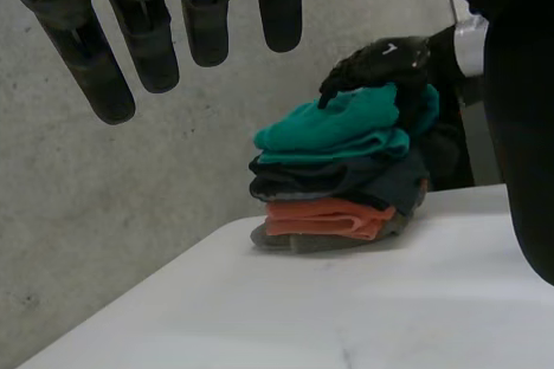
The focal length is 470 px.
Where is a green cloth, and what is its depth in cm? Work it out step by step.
Pixel: (354, 127)
Endpoints: (256, 145), (396, 120)
Size in the image = √((396 − 256)² + (145 − 120)²) = 142 px
Real size ≈ 19.5 cm
Depth = focal length × real size ÷ size in the image = 470 × 19.5 ÷ 142 = 64.5 cm
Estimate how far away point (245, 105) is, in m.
1.101
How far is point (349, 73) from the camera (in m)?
0.600
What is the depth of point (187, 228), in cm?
93.0
